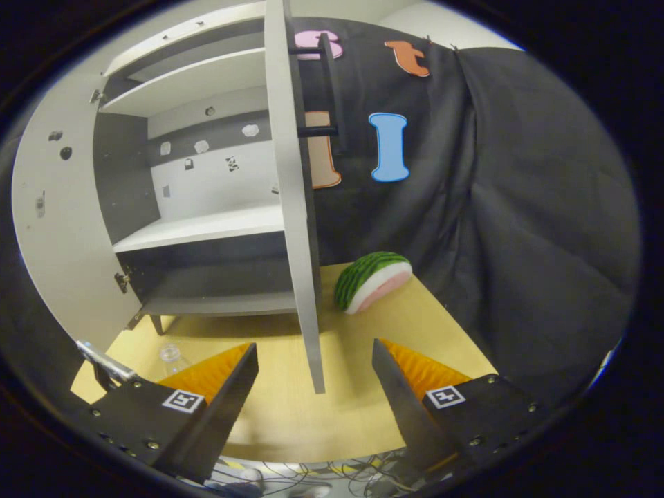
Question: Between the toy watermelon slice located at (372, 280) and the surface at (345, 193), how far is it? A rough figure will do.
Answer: ~0.34m

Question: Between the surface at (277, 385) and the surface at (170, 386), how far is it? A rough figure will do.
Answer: ~0.38m

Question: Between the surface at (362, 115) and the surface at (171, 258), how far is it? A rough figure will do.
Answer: ~0.85m

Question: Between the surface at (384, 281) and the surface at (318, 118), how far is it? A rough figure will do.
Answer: ~0.56m

